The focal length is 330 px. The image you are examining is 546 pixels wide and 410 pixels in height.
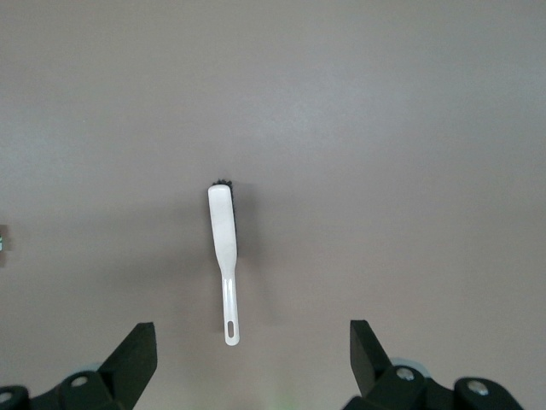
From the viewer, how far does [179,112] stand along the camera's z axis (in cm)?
57.9

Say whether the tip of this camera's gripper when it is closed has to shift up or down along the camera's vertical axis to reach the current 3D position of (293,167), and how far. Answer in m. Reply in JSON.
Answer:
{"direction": "up", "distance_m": 0.130}

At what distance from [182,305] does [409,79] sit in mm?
594

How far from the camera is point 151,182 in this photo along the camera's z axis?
0.60 meters

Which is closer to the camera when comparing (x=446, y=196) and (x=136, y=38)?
(x=136, y=38)

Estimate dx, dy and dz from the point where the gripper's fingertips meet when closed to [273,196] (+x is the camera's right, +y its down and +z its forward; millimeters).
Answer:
(8, -79, 446)

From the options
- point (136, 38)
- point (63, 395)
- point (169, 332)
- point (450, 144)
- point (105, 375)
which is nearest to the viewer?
point (63, 395)

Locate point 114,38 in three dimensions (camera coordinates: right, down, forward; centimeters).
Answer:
(-27.2, -28.6, 55.5)

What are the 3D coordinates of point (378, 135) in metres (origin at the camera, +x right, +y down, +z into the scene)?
(0.187, -0.128, 0.596)

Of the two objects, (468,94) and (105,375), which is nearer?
(105,375)

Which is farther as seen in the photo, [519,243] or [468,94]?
[519,243]

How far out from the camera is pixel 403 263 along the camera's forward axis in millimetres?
638

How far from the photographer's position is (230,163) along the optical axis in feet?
1.96

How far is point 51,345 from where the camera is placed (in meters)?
0.65

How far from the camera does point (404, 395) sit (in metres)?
0.09

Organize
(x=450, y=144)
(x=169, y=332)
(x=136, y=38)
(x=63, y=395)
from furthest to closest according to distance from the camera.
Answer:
(x=169, y=332) > (x=450, y=144) > (x=136, y=38) > (x=63, y=395)

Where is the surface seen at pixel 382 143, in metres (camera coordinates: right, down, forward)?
(0.195, -0.115, 0.599)

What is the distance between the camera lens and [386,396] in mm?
94

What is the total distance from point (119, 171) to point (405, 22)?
22.35 inches

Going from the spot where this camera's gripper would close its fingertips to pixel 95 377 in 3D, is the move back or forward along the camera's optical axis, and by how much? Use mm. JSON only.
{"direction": "back", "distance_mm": 59}

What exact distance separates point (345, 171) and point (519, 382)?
0.59 m

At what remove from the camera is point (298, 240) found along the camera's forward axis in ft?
2.05

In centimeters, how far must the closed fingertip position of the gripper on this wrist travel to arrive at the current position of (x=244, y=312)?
50.7

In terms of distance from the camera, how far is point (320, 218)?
2.030 ft

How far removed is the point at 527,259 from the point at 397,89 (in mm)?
424

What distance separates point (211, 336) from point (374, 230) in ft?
1.25

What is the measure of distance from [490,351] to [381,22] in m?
0.68
